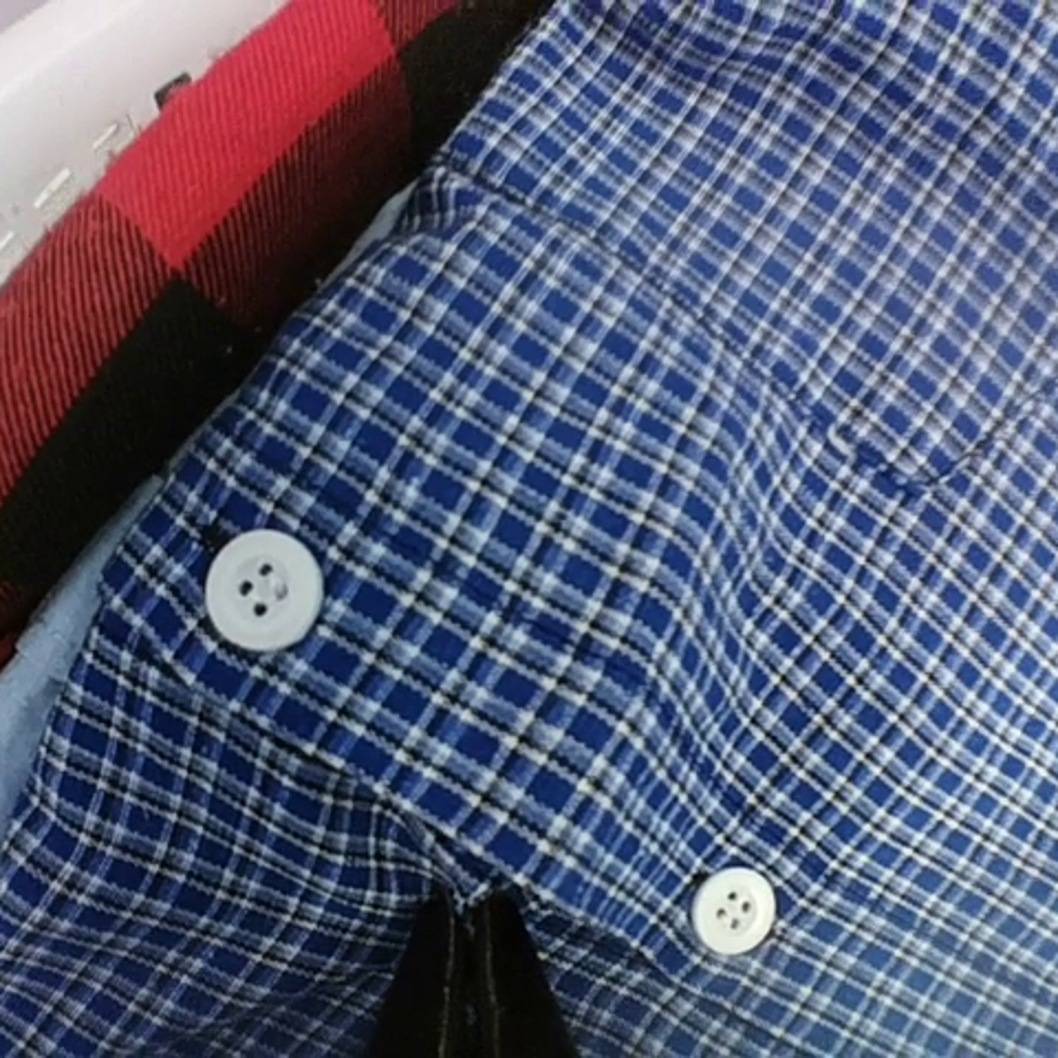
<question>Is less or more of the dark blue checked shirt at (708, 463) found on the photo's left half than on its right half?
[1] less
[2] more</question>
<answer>[1] less</answer>
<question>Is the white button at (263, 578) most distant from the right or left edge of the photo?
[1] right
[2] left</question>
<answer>[1] right</answer>
